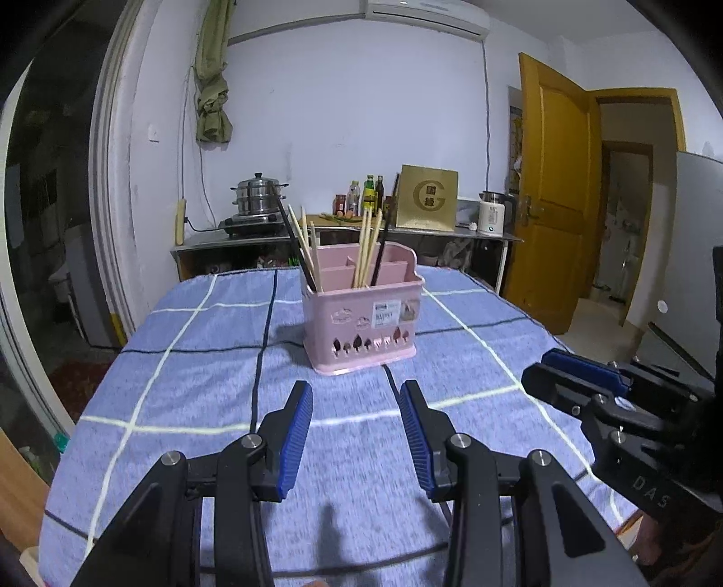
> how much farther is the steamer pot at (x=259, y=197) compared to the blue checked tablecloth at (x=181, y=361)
Close to 0.90 meters.
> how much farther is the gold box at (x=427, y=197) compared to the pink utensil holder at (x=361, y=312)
Close to 0.87 meters.
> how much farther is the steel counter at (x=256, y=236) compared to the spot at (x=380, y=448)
Close to 0.95 meters.
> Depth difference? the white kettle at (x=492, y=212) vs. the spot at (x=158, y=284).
0.20 meters behind.
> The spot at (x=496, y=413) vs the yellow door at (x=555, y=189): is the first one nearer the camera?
yes
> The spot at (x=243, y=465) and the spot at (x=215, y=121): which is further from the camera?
I'd go with the spot at (x=215, y=121).
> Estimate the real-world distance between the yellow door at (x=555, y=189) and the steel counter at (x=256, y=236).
Best guess: 1.74 meters.
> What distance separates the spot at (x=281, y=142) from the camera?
Around 1.39 meters.
